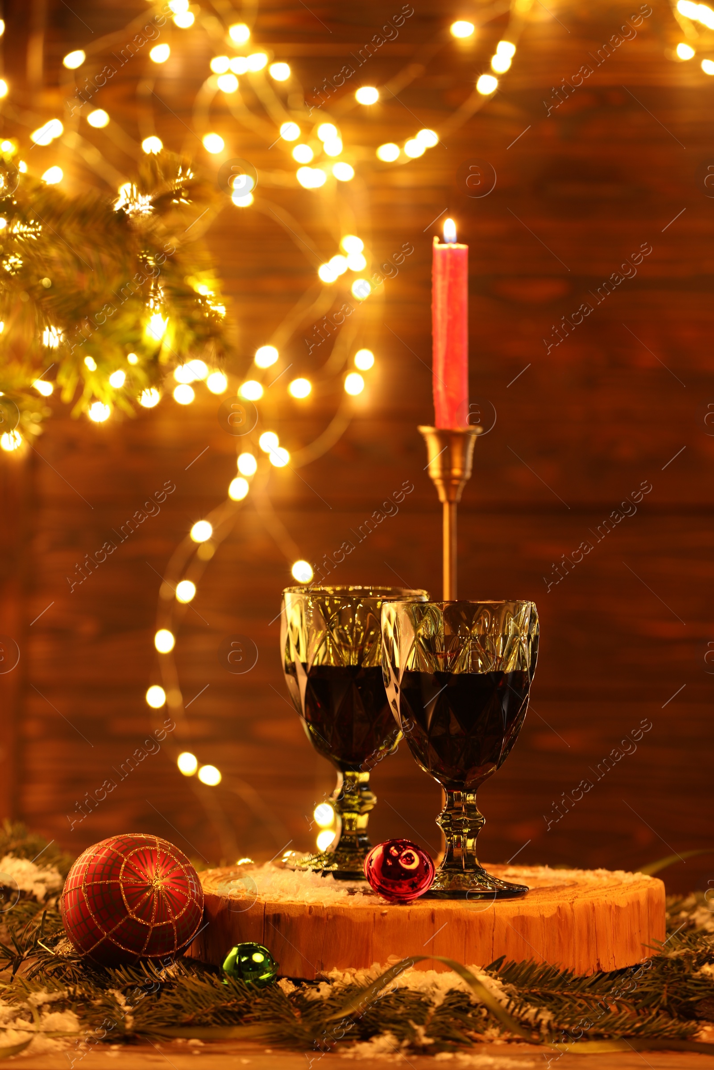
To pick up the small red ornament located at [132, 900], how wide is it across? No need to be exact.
Approximately 76 mm.
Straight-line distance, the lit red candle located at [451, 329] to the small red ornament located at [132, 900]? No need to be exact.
Roughly 378 mm in a straight line.
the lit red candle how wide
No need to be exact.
I'd estimate 22 mm.
